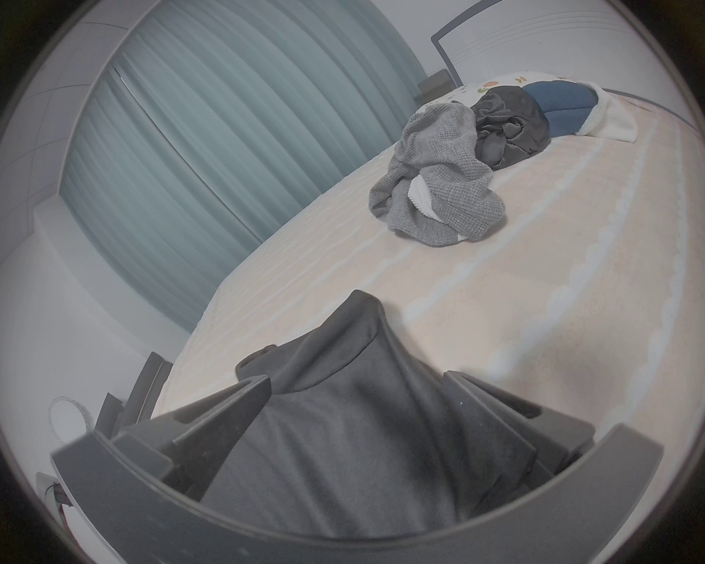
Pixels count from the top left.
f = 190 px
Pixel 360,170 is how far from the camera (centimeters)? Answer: Approx. 84.2 cm
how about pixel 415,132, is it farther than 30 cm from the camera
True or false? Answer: False
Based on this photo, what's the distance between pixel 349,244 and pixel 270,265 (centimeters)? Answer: Approx. 36.7 cm
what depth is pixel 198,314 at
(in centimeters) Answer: Approx. 177.4 cm
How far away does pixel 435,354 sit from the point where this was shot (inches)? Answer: Approx. 4.8 in
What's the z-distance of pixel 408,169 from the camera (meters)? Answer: Approx. 0.242 m
